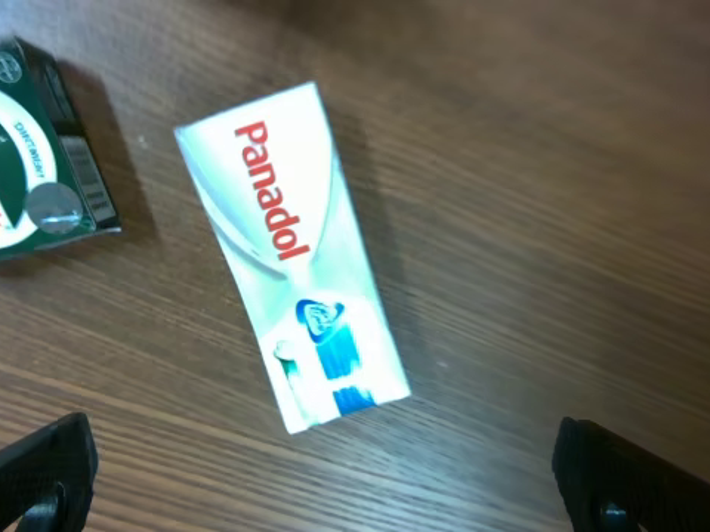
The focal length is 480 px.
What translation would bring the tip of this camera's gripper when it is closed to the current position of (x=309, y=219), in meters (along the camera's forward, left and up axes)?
(0.069, 0.012, 0.050)

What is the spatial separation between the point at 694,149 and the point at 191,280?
0.707 ft

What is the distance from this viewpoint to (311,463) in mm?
216

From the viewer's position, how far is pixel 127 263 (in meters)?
0.189

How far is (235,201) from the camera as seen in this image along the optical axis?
0.159 m

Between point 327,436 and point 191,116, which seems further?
point 327,436

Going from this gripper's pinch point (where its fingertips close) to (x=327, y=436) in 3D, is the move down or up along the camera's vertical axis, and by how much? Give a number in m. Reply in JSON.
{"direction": "down", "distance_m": 0.042}

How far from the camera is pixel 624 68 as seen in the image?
194mm

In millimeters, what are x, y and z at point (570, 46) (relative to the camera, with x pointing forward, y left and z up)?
(190, -84, 86)

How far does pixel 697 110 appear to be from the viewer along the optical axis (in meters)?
0.200

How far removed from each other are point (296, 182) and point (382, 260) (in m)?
0.056

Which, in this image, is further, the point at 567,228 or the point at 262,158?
the point at 567,228

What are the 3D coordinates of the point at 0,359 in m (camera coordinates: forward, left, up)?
(0.191, 0.147, -0.039)

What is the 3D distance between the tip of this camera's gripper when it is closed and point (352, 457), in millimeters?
133

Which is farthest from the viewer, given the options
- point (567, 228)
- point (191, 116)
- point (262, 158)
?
point (567, 228)

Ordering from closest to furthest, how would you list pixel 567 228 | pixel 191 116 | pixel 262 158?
1. pixel 262 158
2. pixel 191 116
3. pixel 567 228

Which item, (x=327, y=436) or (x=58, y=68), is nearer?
(x=58, y=68)

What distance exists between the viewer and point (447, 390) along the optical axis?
0.707 feet

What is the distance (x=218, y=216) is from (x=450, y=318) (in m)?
0.107

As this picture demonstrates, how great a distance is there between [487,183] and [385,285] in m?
0.059

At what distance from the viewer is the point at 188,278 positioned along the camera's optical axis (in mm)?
193

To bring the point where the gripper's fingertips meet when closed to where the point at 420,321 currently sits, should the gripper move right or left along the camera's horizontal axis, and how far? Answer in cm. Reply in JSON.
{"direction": "right", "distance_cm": 3.2}

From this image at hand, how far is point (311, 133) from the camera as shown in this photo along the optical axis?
160 mm

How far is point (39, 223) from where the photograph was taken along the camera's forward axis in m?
0.158

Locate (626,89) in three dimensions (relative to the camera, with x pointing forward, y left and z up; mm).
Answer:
(196, -109, 71)

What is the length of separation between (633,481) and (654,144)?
0.173m

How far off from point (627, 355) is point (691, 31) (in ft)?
0.449
